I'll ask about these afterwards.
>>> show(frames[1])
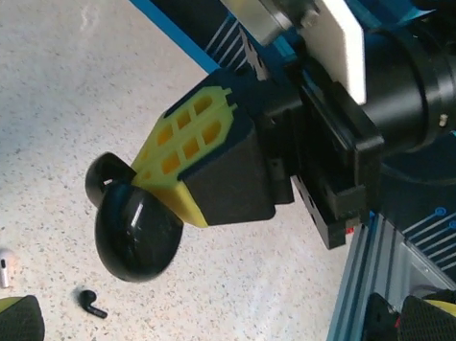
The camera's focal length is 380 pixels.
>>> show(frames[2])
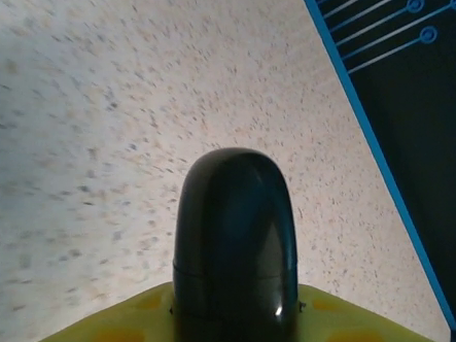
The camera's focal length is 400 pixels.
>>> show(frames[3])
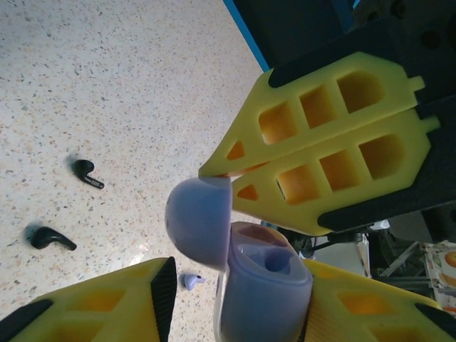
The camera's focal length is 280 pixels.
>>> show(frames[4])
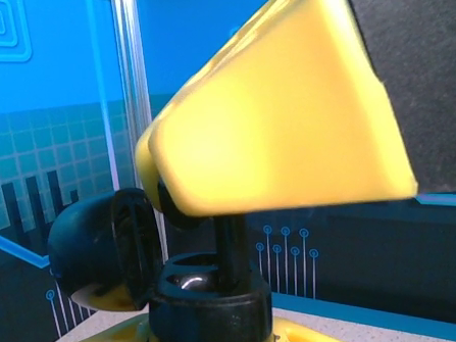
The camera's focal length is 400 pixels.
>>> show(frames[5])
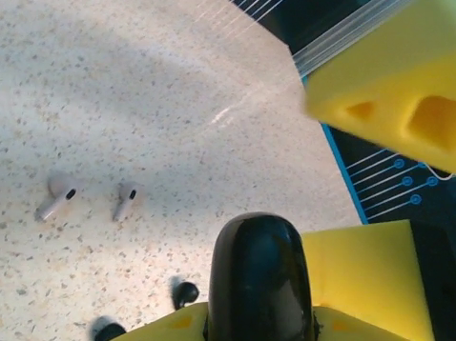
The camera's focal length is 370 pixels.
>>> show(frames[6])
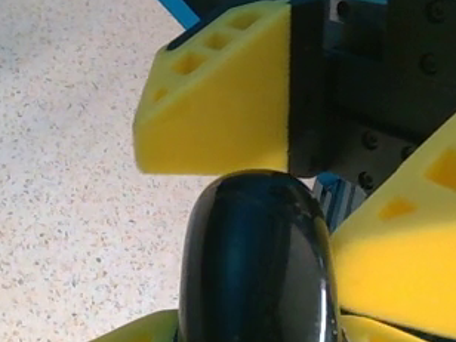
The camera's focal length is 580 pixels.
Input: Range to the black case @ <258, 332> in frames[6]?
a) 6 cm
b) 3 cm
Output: a
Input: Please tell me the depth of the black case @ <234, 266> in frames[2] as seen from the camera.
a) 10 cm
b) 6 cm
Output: b
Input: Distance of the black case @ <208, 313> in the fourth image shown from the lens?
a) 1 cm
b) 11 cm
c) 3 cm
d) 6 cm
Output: d
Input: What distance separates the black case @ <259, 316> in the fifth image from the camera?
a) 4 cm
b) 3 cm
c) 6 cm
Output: c
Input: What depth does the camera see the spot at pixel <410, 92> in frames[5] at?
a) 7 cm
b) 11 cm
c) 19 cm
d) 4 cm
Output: a
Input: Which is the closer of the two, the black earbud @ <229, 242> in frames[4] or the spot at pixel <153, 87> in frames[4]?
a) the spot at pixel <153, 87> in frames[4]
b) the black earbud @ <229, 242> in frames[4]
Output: b
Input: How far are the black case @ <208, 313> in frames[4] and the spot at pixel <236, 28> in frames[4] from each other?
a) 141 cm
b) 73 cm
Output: b
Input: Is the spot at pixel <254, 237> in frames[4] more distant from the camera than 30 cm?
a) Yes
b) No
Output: a
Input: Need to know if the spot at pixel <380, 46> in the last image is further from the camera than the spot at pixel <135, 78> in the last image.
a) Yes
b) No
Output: b
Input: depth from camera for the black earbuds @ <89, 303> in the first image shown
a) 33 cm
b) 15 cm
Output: a
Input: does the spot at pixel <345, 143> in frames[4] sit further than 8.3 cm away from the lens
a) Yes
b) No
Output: b
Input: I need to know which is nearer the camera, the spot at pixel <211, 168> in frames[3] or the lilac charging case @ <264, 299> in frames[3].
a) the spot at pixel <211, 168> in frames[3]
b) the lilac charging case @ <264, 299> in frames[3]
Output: b
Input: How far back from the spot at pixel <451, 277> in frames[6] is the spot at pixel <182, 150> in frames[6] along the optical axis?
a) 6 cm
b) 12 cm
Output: a
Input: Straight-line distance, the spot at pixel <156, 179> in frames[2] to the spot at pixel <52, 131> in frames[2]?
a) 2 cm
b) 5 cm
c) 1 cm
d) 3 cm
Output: b
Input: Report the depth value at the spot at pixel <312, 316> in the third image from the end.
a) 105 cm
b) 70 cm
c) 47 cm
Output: b
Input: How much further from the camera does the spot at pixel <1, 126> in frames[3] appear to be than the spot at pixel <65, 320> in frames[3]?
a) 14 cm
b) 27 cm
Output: a
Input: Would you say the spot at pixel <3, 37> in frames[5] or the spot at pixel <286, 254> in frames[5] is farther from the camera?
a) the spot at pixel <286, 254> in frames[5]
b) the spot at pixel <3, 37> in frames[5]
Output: b
